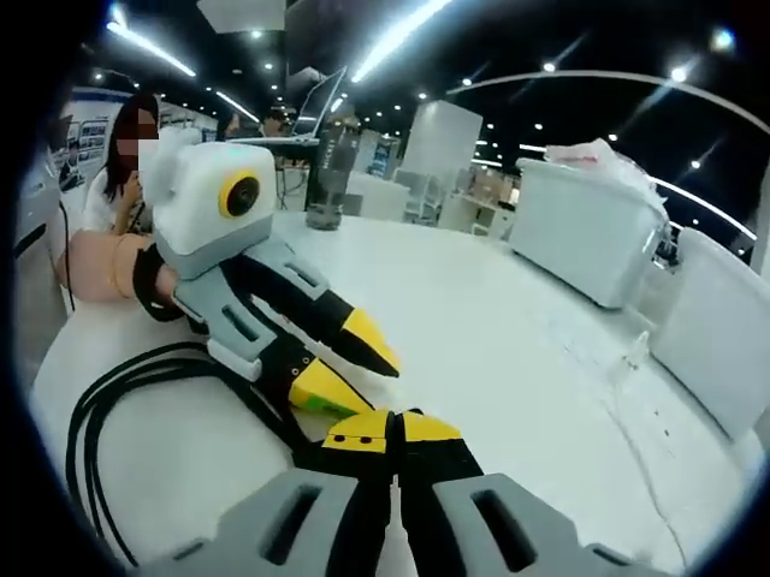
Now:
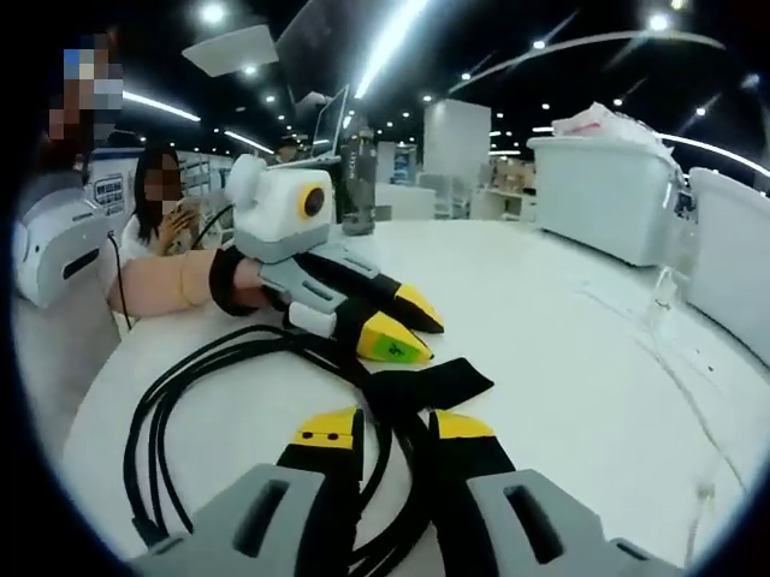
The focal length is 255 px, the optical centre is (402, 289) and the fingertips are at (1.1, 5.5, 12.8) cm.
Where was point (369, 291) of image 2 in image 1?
[311, 317]
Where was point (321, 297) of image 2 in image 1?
[244, 335]
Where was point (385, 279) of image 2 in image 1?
[333, 300]
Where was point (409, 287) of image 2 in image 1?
[362, 314]
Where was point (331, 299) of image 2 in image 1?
[256, 340]
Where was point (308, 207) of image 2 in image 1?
[234, 203]
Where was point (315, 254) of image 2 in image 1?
[252, 257]
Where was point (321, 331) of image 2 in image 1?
[245, 374]
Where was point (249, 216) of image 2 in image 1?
[165, 213]
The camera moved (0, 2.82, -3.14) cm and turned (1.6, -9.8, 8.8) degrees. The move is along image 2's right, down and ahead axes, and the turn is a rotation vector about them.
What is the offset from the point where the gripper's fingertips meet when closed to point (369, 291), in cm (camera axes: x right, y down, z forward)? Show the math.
In image 1: (311, 317)
Lens distortion: small
Corrected for the turn = (311, 317) rotated by (-1.6, 9.8, -8.8) degrees = (363, 333)
Shift in y = 333 − 291 = 42 px
Pixels from centre = 333 − 289 = 44 px
Depth = (focal length × move down − pixels from centre × move ahead) / shift = (255 × 2.82 − 44 × (-3.14)) / 42 = (719.1 − (-138.16)) / 42 = 857.26 / 42 = 20.4 cm
Right of the camera = (x − centre x) × depth / focal length = (369 − 402) × 20.4 / 255 = -2.6 cm
Down from the camera = (y − centre y) × depth / focal length = (291 − 289) × 20.4 / 255 = 0.2 cm
Offset = (right, down, depth) − fingertips = (-2.6, 0.2, 20.4) − (1.1, 5.5, 12.8) = (-3.7, -5.3, 7.6) cm
Would closing now pinch that exact spot? no
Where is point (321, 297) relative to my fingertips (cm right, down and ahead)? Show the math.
In image 1: (244, 335)
Lens distortion: too large to triangulate
Depth ≈ 16.9 cm
Right of the camera = (x − centre x) × depth / focal length = (321 − 402) × 16.9 / 255 = -5.4 cm
Down from the camera = (y − centre y) × depth / focal length = (297 − 289) × 16.9 / 255 = 0.5 cm
Offset = (right, down, depth) − fingertips = (-5.4, 0.5, 16.9) − (1.1, 5.5, 12.8) = (-6.5, -5.0, 4.1) cm
Would closing now pinch that exact spot? no
